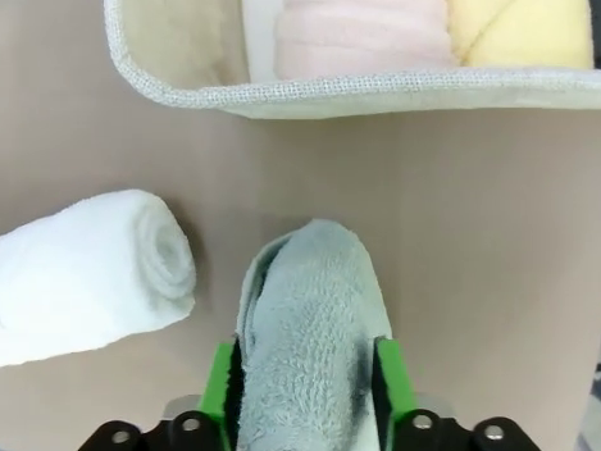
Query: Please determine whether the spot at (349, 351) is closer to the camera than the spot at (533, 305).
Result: yes
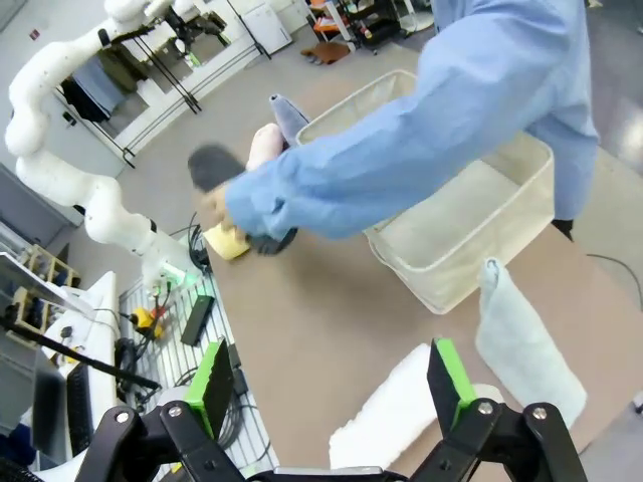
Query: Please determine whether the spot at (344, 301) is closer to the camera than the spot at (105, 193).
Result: yes
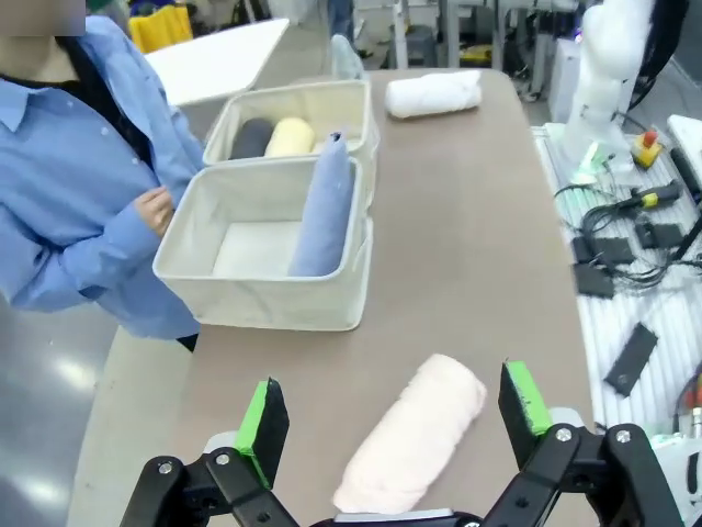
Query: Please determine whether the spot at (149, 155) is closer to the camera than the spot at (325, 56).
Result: yes
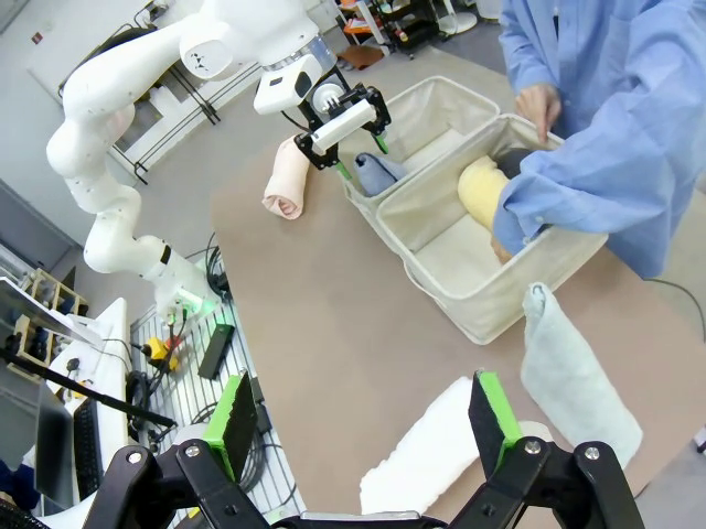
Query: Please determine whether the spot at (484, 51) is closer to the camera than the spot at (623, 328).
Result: no
